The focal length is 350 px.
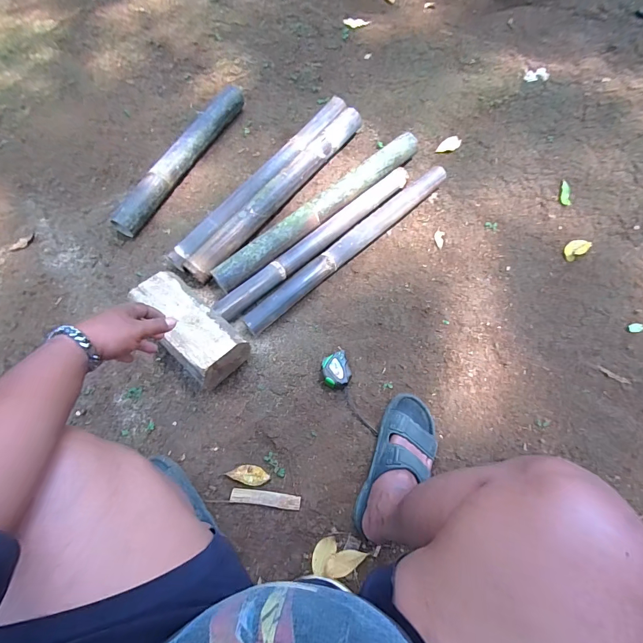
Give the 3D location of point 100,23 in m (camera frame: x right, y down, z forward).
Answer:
(-0.852, -1.149, 1.336)

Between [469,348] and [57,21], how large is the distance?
195.1cm

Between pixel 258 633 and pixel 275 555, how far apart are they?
49.9 centimetres

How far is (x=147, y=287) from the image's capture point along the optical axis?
2.525ft

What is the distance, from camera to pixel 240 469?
29.21 inches

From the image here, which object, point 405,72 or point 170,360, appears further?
point 405,72

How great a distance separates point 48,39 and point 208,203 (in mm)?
1061

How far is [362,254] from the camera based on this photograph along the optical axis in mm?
954

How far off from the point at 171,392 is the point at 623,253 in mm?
1230

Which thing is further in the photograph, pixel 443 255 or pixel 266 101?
pixel 266 101

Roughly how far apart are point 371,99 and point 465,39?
452mm

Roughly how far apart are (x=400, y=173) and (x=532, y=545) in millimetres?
932

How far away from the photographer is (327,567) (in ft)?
2.192

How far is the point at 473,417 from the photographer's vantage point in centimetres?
78.1

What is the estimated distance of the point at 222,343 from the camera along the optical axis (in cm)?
71.5

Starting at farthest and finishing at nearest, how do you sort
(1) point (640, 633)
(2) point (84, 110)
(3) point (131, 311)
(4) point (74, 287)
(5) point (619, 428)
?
(2) point (84, 110) → (4) point (74, 287) → (5) point (619, 428) → (3) point (131, 311) → (1) point (640, 633)

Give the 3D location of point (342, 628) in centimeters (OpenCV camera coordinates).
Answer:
(1.6, 23.5, 26.6)

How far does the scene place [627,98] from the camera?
112.0 cm

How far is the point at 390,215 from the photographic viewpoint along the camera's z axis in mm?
934

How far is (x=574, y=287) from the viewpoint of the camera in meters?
0.911

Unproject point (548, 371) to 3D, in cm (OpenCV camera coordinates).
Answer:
(54.1, 11.8, 82.5)

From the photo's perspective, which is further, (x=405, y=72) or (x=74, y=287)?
(x=405, y=72)

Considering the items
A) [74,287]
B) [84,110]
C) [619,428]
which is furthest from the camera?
[84,110]
